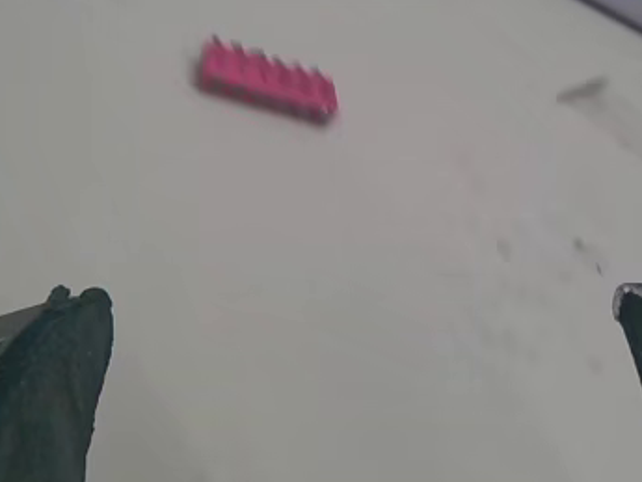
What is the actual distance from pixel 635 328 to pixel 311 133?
153 mm

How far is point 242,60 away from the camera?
9.12 inches

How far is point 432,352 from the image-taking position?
0.662 ft

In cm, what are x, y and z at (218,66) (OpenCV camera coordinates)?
(-3.2, -5.4, 22.4)

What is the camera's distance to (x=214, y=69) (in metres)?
0.22

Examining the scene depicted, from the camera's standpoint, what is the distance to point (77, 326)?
3.53 inches

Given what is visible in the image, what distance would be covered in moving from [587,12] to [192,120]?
289 mm

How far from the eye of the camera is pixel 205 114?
0.714ft

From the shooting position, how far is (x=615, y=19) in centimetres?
42.3

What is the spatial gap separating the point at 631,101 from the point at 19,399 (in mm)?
364

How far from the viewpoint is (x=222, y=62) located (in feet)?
0.74

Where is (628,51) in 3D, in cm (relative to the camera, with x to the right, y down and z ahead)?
(17.1, -10.6, 40.5)

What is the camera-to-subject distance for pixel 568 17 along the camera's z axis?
396mm

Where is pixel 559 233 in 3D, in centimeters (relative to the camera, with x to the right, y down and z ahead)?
(8.8, -0.3, 27.0)

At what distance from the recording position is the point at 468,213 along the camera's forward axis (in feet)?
0.82
